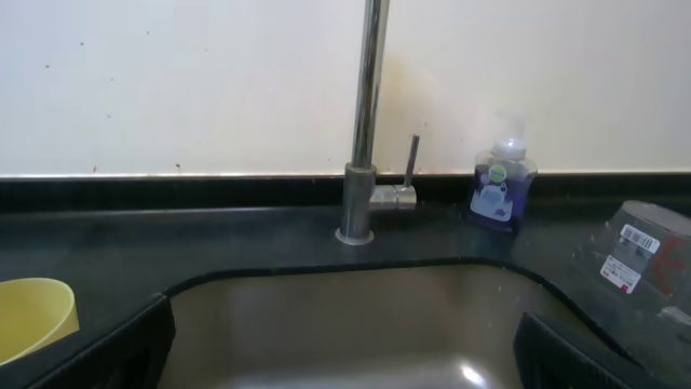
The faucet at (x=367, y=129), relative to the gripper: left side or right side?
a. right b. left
a. right
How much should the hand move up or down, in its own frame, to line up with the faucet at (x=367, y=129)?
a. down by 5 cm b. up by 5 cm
a. down by 5 cm
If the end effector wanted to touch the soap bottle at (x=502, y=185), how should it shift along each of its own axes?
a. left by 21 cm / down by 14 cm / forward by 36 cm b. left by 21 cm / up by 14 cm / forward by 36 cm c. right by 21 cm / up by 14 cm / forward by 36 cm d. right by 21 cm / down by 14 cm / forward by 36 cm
d. right by 21 cm / down by 14 cm / forward by 36 cm
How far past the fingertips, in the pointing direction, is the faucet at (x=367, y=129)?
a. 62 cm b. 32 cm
b. 32 cm
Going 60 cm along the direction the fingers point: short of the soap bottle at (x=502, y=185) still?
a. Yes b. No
b. No
